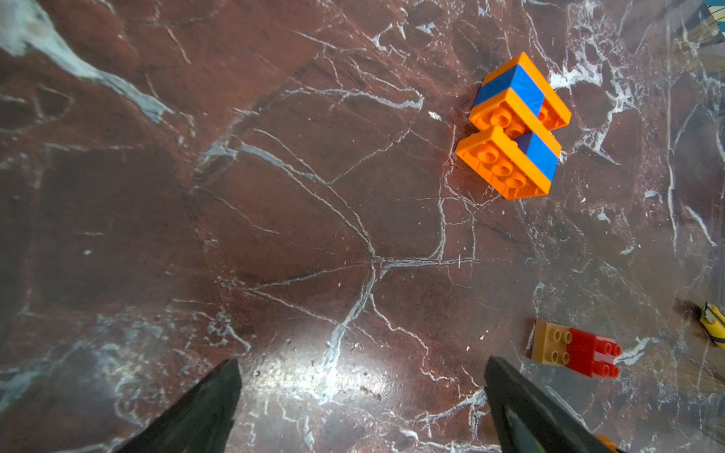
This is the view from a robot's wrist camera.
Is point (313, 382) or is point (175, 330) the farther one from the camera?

Point (313, 382) lies farther out.

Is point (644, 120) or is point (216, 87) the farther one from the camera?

Point (644, 120) lies farther out.

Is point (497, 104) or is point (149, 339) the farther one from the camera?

Point (497, 104) lies farther out.

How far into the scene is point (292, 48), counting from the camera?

The depth is 14.0 cm.

